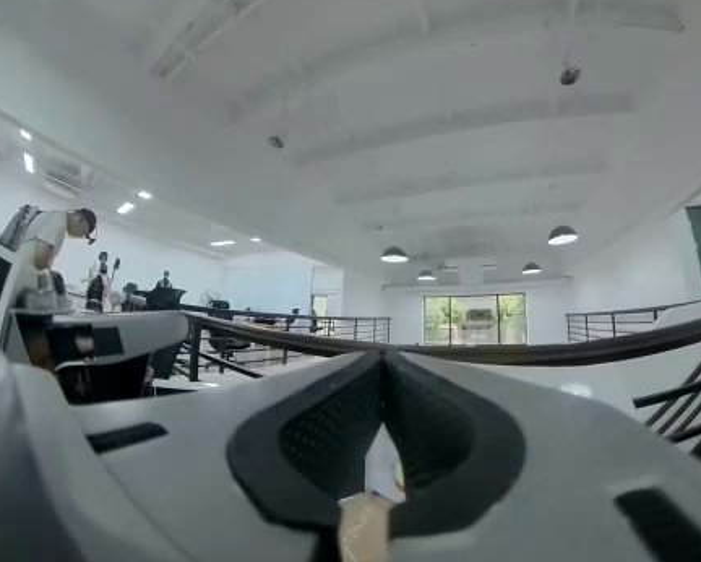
the spot at pixel <346, 62> z-depth: 1.99 meters
distant one of the spot at pixel <450, 34>, the spot at pixel <271, 112>: The spot at pixel <271, 112>
depth offset the spot at pixel <507, 163> relative to the spot at pixel <331, 34>: 1.59 meters
the spot at pixel <202, 88> depth estimate: 2.30 meters
